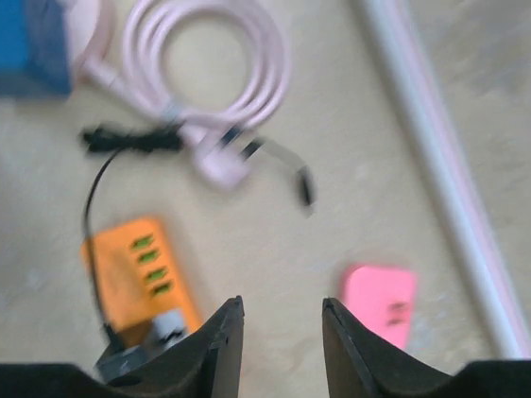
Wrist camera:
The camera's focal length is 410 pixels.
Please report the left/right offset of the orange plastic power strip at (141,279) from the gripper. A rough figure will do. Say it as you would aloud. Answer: Ninety millimetres to the left
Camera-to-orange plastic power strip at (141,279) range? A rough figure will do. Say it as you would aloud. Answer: Two hundred fifty-four millimetres
